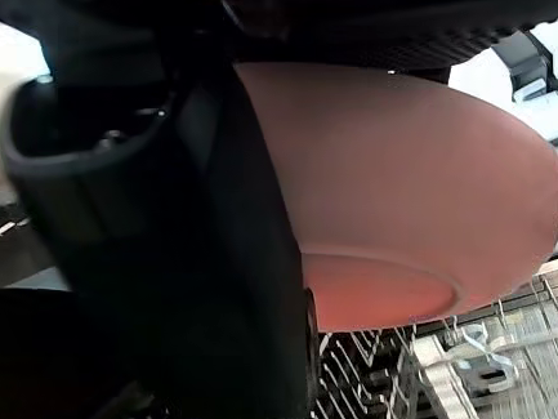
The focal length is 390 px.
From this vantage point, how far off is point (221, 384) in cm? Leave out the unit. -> 7.5
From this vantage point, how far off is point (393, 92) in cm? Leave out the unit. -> 7.8
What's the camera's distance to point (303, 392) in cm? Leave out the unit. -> 8.7
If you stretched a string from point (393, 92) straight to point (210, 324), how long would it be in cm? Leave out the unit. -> 5.6
